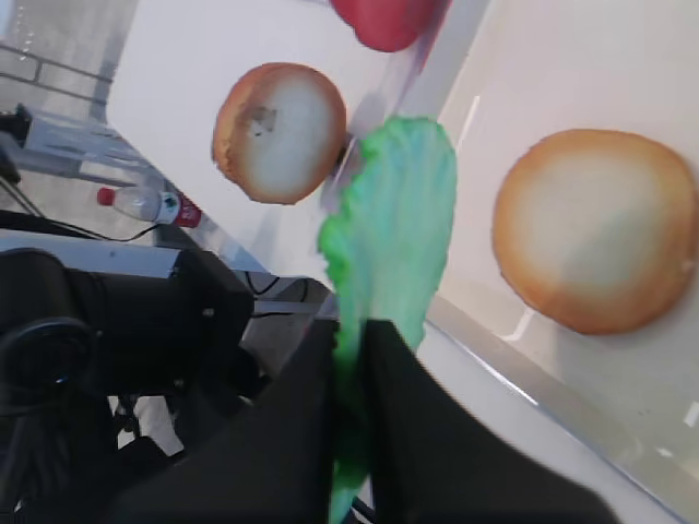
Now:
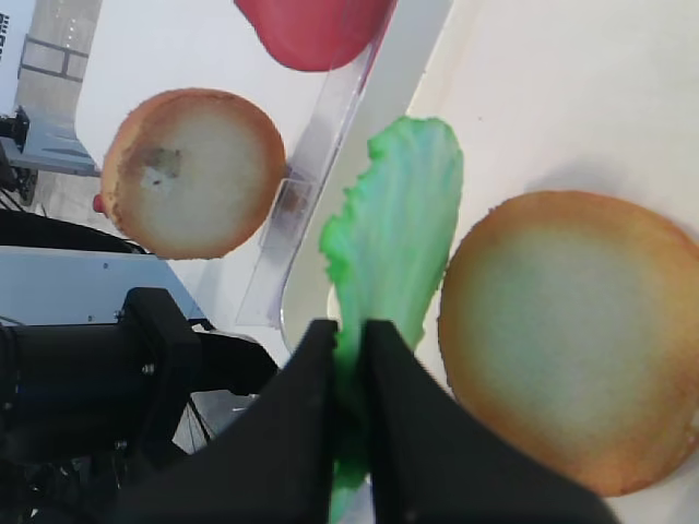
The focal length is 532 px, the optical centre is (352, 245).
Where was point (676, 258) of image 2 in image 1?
[668, 165]
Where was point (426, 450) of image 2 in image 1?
on the gripper
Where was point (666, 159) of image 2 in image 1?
[658, 105]
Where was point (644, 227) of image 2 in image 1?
[646, 147]
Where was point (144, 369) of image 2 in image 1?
[205, 312]
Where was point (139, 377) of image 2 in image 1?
[195, 322]
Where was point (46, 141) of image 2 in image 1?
[48, 137]
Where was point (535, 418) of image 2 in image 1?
[569, 288]
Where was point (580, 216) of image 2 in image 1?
[600, 144]
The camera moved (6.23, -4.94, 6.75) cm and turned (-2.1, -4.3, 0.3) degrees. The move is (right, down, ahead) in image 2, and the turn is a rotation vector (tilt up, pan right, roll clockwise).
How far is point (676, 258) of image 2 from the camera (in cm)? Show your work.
Same point in image 1: (668, 165)
Lens distortion: small
Corrected for the turn = (668, 165) rotated by (2.1, 4.3, -0.3) degrees = (726, 139)
Parallax in y = 139 - 258 = -119 px
Pixels from centre = 139 - 245 = -106 px
Depth = (focal length · move down - pixels from centre · move ahead) / parallax = (532 · (-4.94) - (-106) · 6.75) / (-119) = (-2628.08 - (-715.5)) / (-119) = -1912.58 / (-119) = 16.1 cm
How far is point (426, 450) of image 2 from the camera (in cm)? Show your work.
Same point in image 1: it moves with the camera, so can't triangulate
Depth ≈ 6.8 cm
